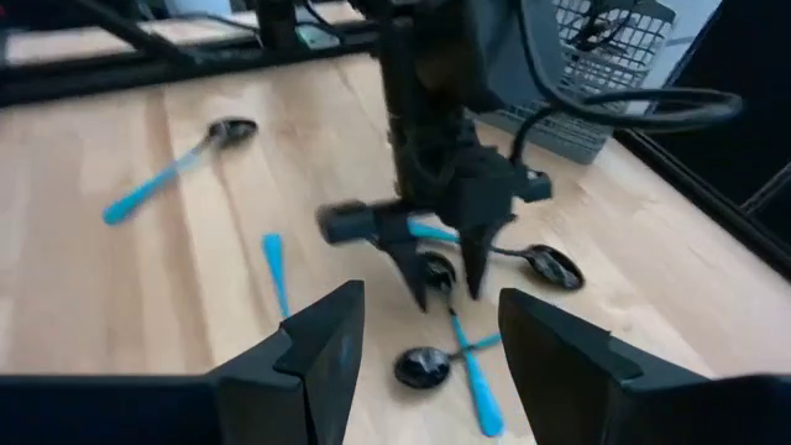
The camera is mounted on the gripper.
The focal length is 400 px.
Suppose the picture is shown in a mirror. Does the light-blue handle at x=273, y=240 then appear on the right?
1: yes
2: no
1
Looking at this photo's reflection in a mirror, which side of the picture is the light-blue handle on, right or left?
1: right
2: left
1
